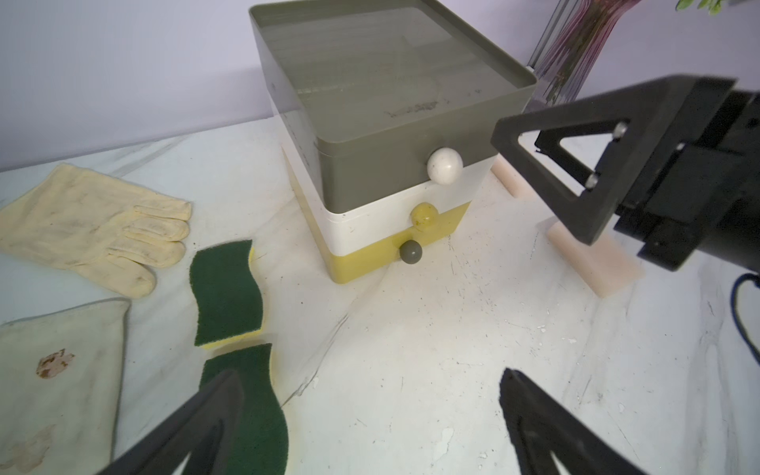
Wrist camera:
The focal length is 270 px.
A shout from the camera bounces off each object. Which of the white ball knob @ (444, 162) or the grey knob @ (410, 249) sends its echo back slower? the grey knob
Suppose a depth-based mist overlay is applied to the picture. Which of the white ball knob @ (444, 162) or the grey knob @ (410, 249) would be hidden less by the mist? the white ball knob
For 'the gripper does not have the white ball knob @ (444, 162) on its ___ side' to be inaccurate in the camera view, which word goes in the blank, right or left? right
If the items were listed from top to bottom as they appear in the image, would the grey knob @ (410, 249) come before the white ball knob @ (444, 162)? no
